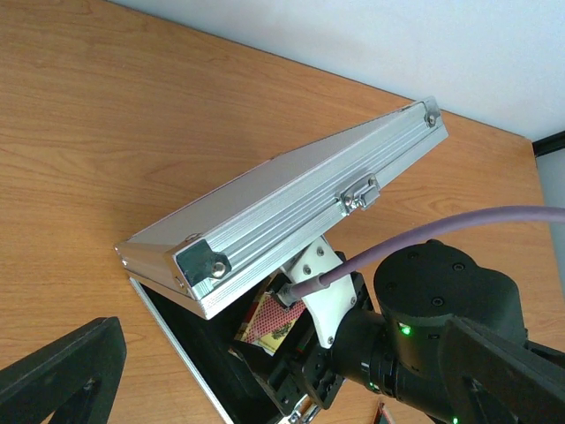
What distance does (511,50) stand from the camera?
492 mm

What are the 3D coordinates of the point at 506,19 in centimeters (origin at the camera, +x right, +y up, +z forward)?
(28.9, 24.7, 43.6)

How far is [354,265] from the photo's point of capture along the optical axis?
0.192 m

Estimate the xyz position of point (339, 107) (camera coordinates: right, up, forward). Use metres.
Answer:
(0.092, 0.163, 0.527)

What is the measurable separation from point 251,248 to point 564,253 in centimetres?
87.4

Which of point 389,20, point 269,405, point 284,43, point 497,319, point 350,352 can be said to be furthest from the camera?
point 284,43

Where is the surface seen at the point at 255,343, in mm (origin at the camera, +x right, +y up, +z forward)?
(-24, -129, 346)

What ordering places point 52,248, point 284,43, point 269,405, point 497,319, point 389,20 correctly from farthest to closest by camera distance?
1. point 284,43
2. point 389,20
3. point 269,405
4. point 52,248
5. point 497,319

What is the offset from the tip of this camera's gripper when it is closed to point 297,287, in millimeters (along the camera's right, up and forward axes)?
(11, -14, 135)

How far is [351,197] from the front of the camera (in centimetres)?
18.1

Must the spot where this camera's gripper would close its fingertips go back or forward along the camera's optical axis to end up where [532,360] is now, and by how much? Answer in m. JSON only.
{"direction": "back", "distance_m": 0.029}

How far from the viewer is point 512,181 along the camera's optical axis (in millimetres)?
692

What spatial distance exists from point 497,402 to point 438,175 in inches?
22.50

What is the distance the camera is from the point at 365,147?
0.195m

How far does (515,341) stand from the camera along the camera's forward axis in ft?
0.592

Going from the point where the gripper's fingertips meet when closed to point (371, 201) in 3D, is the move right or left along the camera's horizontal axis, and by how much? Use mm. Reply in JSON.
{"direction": "right", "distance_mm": 49}

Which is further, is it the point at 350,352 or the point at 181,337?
the point at 181,337

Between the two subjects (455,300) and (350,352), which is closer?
(455,300)

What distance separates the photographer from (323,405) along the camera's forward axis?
275 mm

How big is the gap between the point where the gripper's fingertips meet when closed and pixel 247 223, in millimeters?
67

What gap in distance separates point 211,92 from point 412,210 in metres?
0.350

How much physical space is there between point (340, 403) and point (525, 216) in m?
0.351

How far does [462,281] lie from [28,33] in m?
0.455

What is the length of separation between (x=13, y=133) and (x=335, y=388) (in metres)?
0.378

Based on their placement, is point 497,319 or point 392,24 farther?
point 392,24

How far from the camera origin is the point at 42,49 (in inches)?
14.12

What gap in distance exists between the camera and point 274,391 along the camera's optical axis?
0.260m
